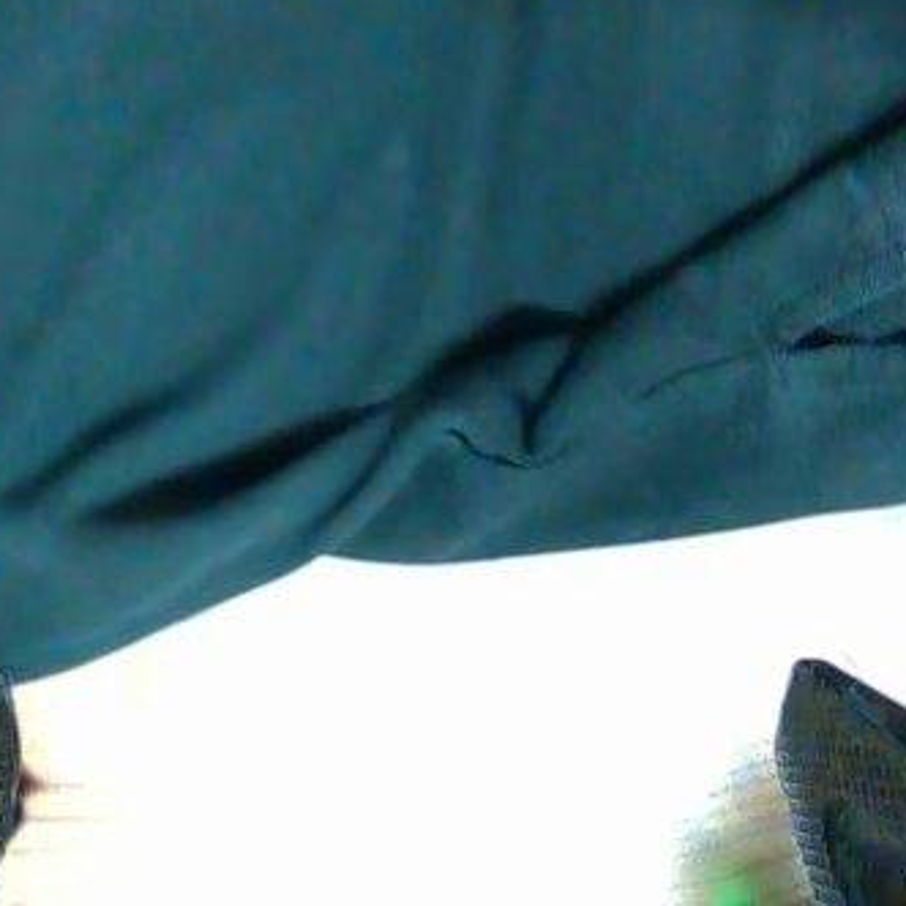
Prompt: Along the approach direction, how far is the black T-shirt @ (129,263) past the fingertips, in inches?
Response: Approximately 7.3 inches.

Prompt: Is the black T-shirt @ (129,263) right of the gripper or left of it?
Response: Left.

